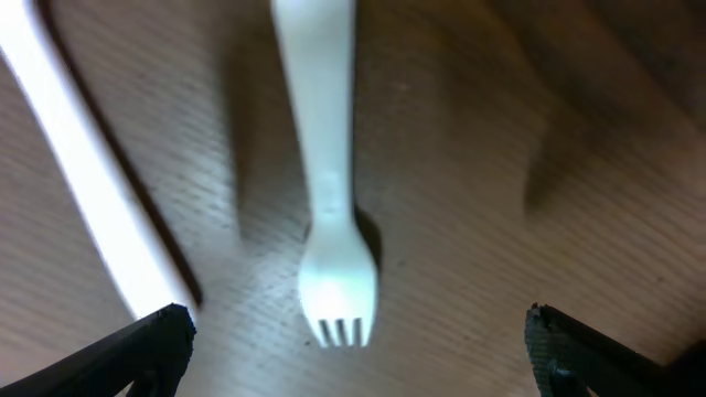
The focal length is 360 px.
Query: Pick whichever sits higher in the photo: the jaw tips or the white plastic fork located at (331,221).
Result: The white plastic fork located at (331,221).
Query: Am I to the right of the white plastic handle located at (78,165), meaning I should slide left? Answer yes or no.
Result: Yes.
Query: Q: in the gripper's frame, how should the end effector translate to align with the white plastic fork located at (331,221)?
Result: Left 0.3 in, then up 0.6 in.
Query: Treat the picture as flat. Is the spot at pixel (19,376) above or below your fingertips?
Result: Below.
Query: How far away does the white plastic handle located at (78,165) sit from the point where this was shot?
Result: Approximately 4.2 in.
